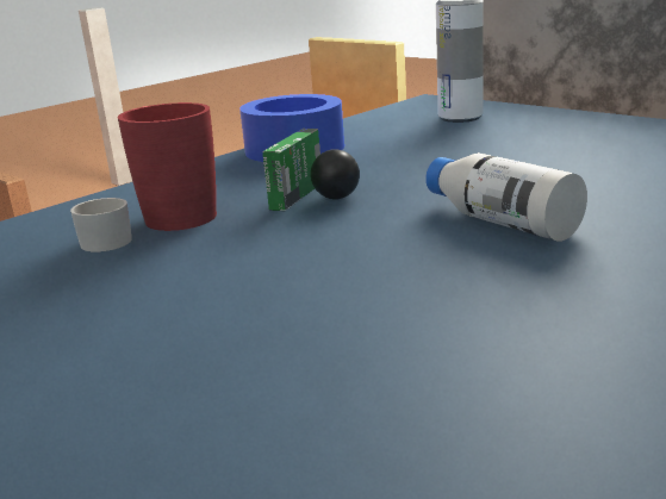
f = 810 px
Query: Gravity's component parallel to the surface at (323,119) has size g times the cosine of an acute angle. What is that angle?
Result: about 0 degrees
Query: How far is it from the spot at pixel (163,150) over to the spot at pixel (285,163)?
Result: about 10 cm
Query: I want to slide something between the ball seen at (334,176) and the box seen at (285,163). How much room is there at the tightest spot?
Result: about 1 cm
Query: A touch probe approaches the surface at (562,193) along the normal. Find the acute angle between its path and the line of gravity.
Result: about 90 degrees
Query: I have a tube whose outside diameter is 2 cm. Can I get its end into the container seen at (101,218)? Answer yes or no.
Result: yes
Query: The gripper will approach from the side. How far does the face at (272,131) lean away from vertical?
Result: about 0 degrees
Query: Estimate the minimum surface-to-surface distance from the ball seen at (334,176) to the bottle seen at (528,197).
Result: about 6 cm
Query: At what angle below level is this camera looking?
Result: about 21 degrees
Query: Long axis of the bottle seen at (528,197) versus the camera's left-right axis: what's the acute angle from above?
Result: about 52 degrees
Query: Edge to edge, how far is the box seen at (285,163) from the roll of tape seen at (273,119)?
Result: about 8 cm
